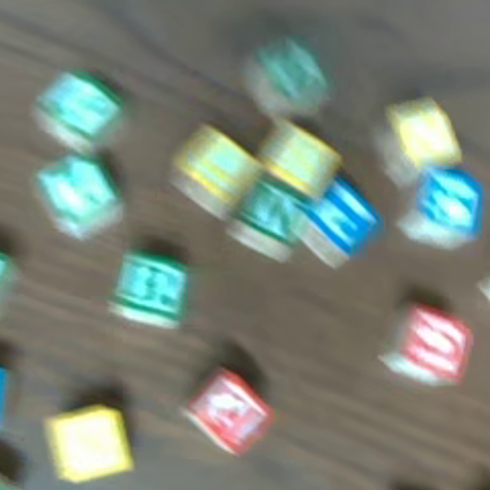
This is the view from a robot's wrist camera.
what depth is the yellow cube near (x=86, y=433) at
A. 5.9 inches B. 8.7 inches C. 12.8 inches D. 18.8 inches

C. 12.8 inches

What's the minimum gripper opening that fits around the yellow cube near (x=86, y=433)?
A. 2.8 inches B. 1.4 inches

B. 1.4 inches

